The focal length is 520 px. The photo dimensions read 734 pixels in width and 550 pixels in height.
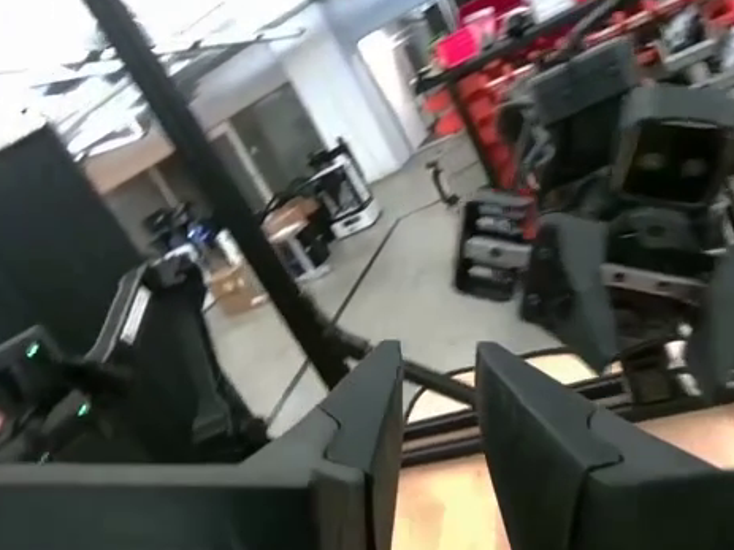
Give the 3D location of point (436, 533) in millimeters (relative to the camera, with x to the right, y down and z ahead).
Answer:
(82, 302, 595)

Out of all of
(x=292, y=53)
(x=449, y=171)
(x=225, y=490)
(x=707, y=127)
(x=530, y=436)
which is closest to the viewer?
(x=225, y=490)

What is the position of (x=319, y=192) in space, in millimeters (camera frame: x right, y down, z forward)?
(-510, -894, 5579)

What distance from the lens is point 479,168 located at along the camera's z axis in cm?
257.2

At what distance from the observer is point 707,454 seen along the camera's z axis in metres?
0.504

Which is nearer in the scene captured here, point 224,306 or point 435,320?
point 435,320

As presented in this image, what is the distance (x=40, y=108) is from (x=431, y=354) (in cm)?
385.4

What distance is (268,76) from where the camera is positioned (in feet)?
18.522

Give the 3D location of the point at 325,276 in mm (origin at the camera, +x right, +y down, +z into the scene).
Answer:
(-386, 15, 4890)

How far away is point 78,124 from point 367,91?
9.472 feet

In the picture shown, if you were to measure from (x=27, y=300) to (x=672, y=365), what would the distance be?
206.5 cm

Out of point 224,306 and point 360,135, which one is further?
point 360,135

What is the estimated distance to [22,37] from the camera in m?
3.793

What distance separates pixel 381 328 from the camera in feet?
10.685

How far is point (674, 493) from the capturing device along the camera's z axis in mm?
42

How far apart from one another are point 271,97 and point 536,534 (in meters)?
6.056

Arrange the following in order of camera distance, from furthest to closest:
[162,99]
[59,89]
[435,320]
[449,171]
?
[59,89] > [435,320] > [449,171] > [162,99]

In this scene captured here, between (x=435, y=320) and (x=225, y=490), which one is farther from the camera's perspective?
(x=435, y=320)

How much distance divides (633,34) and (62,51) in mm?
4140

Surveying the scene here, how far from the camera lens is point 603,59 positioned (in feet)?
0.923

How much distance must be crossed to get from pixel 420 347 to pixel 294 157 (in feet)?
12.153

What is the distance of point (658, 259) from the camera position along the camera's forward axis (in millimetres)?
242

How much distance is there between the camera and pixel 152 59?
0.548 meters
